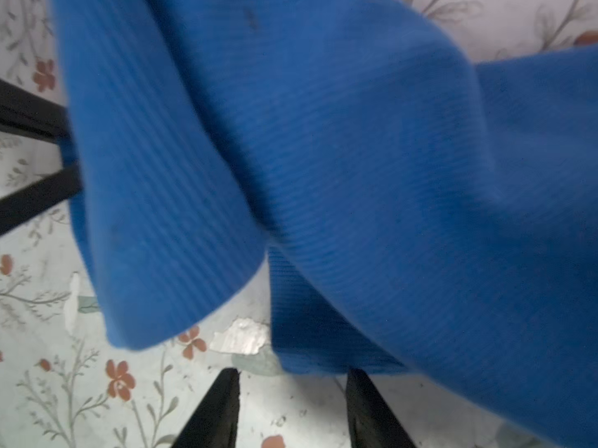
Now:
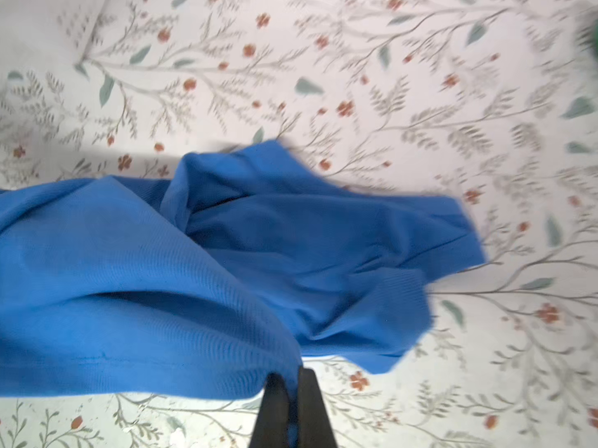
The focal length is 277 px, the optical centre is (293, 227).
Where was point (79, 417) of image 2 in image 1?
[280, 441]
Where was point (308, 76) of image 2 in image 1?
out of view
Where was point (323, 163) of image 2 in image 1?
out of view
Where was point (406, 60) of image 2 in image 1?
out of view
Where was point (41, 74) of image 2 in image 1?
out of view
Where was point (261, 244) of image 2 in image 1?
out of view
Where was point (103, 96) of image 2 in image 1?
out of view
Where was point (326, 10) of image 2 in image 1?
out of view
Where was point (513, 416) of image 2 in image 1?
out of view
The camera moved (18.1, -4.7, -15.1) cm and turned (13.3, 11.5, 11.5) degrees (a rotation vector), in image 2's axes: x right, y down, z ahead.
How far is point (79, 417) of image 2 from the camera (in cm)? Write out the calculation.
In image 1: (280, 441)
Lens distortion: small, but non-square pixels can throw off triangulation
Estimated depth: about 24.2 cm
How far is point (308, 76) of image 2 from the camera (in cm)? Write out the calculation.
In image 1: out of view, so can't triangulate
Estimated depth: about 29.6 cm
